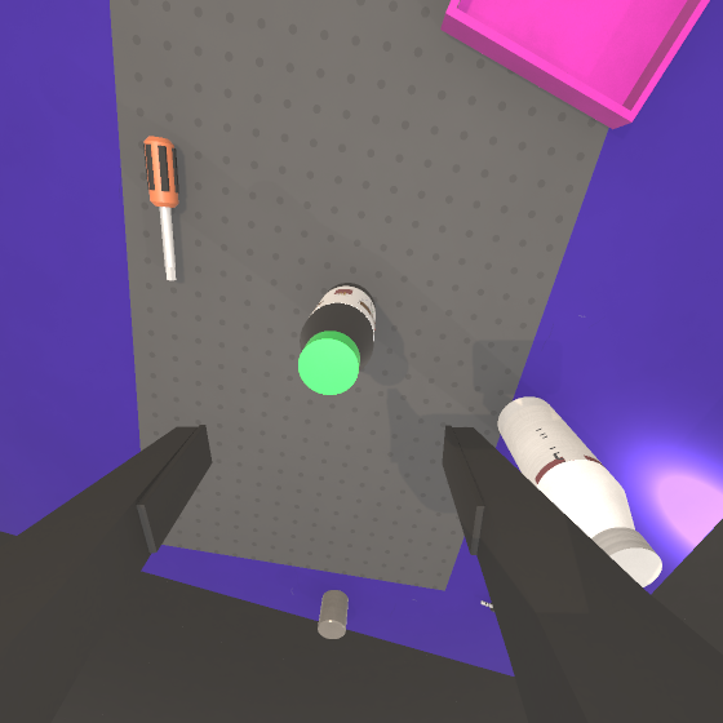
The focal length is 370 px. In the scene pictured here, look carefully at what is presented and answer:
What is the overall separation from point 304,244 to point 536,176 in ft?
0.551

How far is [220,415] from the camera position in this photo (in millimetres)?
335

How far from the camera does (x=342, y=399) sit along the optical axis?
323 millimetres

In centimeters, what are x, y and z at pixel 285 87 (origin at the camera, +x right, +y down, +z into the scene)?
(-4.9, -17.8, 24.2)

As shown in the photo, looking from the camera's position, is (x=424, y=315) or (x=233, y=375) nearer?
(x=424, y=315)

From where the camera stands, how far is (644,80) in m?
0.221

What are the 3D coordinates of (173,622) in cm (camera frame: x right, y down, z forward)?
(-79.0, 110.0, 156.8)

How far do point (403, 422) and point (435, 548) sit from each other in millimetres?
151

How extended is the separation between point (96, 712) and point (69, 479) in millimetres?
2414

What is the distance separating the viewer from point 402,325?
0.296 m

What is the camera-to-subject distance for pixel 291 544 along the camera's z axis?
0.388 m

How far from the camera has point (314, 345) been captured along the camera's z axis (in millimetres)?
180

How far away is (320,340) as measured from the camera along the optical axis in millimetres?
179

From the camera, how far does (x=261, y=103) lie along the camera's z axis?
246mm

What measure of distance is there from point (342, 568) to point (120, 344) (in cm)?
31.0

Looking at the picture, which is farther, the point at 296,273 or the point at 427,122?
the point at 296,273

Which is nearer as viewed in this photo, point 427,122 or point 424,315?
point 427,122
